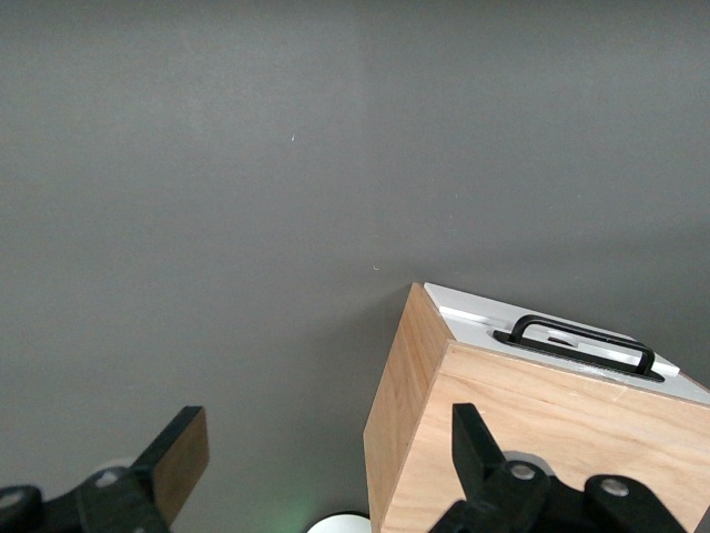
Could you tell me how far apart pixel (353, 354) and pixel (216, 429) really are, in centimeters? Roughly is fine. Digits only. 24
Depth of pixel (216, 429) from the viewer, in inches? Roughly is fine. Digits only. 26
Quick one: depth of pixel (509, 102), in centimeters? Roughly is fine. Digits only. 56
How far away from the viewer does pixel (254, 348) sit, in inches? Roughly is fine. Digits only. 25
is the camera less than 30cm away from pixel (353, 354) nope
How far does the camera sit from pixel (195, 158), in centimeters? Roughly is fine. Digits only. 56
